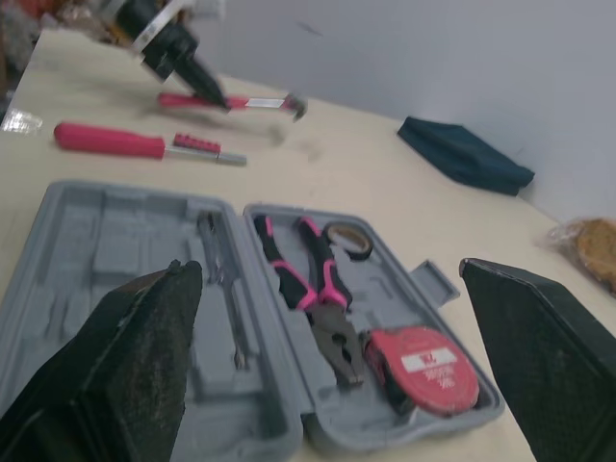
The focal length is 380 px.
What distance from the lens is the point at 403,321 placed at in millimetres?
256

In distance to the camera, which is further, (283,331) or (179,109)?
(179,109)

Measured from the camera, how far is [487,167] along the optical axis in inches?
25.36

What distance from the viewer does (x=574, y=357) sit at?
0.197ft

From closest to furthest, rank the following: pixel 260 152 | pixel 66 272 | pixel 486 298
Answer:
pixel 486 298 → pixel 66 272 → pixel 260 152

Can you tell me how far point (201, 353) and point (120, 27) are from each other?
35.4cm

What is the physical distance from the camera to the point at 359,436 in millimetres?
170

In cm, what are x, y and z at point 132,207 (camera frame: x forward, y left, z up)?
(26.0, 12.2, 1.7)

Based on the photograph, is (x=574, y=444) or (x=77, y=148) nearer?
(x=574, y=444)

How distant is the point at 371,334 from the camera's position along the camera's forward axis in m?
0.23

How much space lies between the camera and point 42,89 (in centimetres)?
38.7

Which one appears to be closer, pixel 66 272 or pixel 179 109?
pixel 66 272

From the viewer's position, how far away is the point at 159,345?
0.07 meters

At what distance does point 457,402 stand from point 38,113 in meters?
0.41

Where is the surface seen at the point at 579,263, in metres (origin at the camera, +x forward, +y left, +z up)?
(0.511, -0.367, -0.043)

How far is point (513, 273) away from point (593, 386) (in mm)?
26

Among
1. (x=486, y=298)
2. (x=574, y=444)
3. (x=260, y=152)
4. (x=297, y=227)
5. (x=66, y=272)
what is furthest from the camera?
(x=260, y=152)

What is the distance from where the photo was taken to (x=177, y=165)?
359mm

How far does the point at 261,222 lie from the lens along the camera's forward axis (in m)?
0.29

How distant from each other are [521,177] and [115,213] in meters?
0.67

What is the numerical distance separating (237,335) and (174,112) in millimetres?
349

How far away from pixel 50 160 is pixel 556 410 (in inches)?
13.70

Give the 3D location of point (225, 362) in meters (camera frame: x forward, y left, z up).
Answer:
(0.181, 0.040, -0.063)
